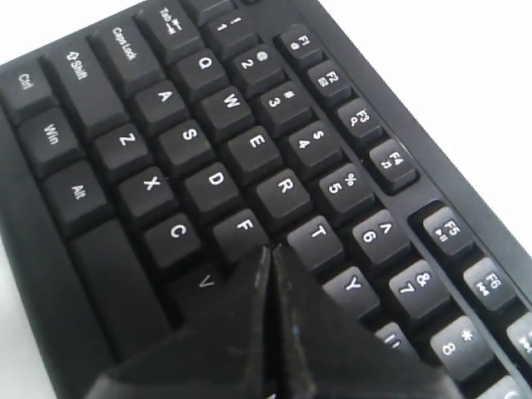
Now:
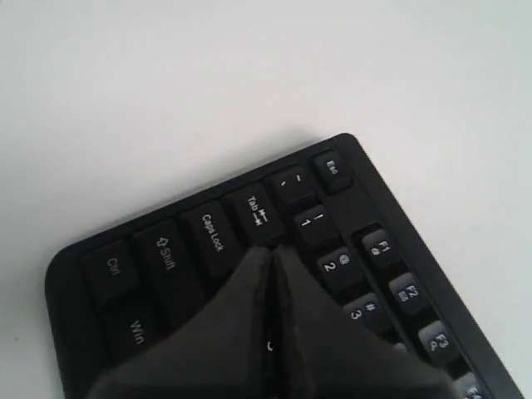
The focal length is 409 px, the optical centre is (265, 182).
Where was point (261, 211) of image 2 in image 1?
[175, 21]
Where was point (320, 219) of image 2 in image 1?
[238, 23]
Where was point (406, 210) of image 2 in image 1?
[340, 28]
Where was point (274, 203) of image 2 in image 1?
[189, 13]
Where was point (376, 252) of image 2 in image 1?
[296, 45]
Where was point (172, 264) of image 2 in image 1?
[84, 74]
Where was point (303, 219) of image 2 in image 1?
[219, 23]
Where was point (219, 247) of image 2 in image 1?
[132, 55]
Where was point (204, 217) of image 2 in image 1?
[115, 30]
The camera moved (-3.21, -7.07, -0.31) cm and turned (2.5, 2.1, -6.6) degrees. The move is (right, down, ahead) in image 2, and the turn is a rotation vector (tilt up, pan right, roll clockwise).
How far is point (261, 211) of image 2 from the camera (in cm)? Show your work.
Match in image 1: (175, 21)
Lens distortion: small
Without the rotation = (175, 21) rotated by (-2.5, -2.1, 6.6) degrees = (179, 30)
Parallax in y = 30 - 211 = -181 px
Pixels from centre = 30 - 182 = -152 px
Depth = (focal length * move down - pixels from centre * move ahead) / parallax = (409 * (-7.07) - (-152) * (-0.31)) / (-181) = (-2891.63 - 47.12) / (-181) = -2938.75 / (-181) = 16.2 cm
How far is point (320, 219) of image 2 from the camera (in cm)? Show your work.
Match in image 1: (238, 23)
Lens distortion: small
Without the rotation = (238, 23) rotated by (-2.5, -2.1, 6.6) degrees = (241, 40)
Parallax in y = 40 - 219 = -179 px
Pixels from centre = 40 - 182 = -142 px
Depth = (focal length * move down - pixels from centre * move ahead) / parallax = (409 * (-7.07) - (-142) * (-0.31)) / (-179) = (-2891.63 - 44.02) / (-179) = -2935.65 / (-179) = 16.4 cm
